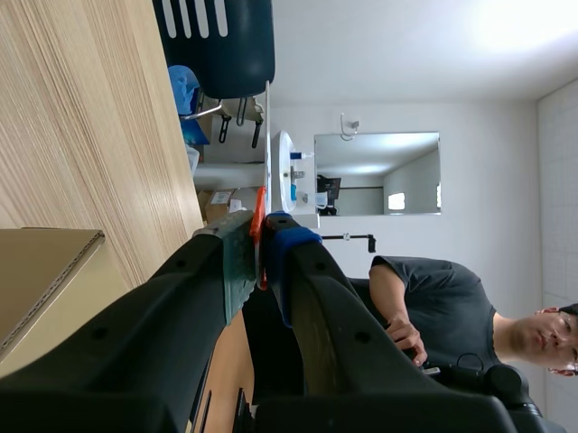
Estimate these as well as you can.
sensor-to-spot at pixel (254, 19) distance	101.0 centimeters.
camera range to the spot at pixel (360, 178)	299.7 centimeters.
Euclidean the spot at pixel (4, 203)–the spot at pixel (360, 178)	289.0 centimeters.
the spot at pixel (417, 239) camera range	272.5 centimeters.
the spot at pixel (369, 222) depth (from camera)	275.7 centimeters.
